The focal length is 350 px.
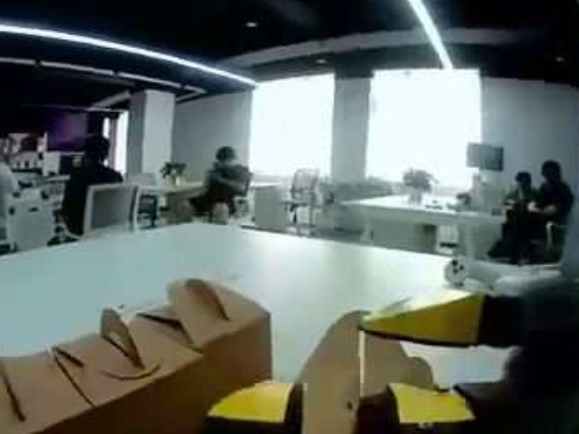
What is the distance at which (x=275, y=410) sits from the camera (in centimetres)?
8.7

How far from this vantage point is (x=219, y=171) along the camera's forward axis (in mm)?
3740

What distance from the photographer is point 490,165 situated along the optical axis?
3726 millimetres

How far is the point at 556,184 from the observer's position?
270.6 cm

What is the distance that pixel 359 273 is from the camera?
75.2 cm

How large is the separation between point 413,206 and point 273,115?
3.198 meters

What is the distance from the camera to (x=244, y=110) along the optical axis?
521.5cm

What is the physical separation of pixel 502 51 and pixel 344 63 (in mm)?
2167

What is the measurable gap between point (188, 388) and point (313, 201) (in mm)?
4379

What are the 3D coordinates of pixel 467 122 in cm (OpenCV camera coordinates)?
(226.2, -124.7, 394.1)

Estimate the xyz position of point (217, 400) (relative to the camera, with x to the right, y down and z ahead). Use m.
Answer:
(-0.065, 0.155, 0.264)

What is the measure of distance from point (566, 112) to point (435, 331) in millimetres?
4835

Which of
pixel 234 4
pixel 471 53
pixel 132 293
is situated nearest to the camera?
pixel 132 293

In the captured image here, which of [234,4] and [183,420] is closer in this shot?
[183,420]

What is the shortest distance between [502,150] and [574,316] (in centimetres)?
440.2

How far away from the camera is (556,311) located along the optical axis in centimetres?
11.6

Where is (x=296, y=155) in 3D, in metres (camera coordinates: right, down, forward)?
(0.099, -0.890, 4.990)

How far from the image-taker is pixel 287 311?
0.538m

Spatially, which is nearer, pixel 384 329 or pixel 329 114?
pixel 384 329

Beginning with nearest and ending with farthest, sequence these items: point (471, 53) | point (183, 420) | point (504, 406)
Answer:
point (504, 406) → point (183, 420) → point (471, 53)

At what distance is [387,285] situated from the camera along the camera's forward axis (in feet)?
2.208

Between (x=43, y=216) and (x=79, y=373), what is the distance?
2981mm

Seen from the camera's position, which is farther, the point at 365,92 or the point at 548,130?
the point at 365,92
